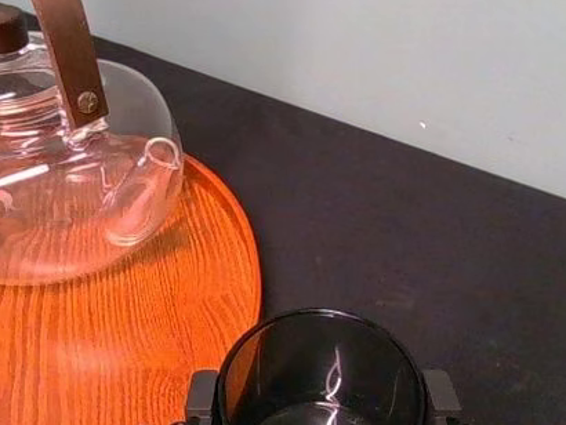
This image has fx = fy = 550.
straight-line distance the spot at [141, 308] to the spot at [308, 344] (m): 0.11
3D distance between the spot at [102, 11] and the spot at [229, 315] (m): 0.41
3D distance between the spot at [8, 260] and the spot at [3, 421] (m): 0.08
